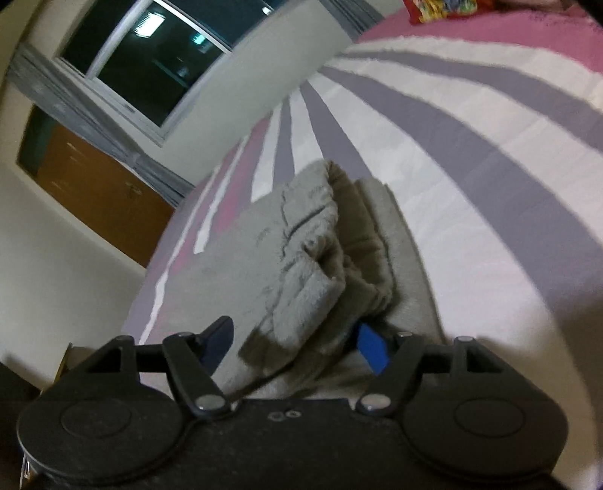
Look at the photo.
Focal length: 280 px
(1) Say the depth of the spot at (248, 88).
1. 1.62 meters
2. 0.75 meters
Solution: 1
(2) The spot at (84, 247) vs the spot at (403, 46): how much deeper into the scene is the first?
1. 0.37 meters
2. 3.20 meters
3. 1.56 meters
4. 0.76 meters
Solution: 3
(3) How far is the spot at (121, 150) from me, looking through this camera?
1. 1.65 meters
2. 1.01 meters
Solution: 1
(4) Let me know the depth of the spot at (323, 36).
1. 2.89 meters
2. 1.41 meters
Solution: 2
(5) Please determine whether the spot at (467, 111) is closer to the camera than the spot at (285, 63).
1. No
2. Yes
Solution: 2
(6) What's the 3D distance the spot at (323, 36) to the spot at (84, 247)?
1. 6.46 meters
2. 2.56 meters
3. 4.06 meters
Solution: 2
(7) how far is the spot at (467, 111) from the spot at (285, 63) in real life
1. 1.76 meters
2. 2.59 meters
Solution: 1
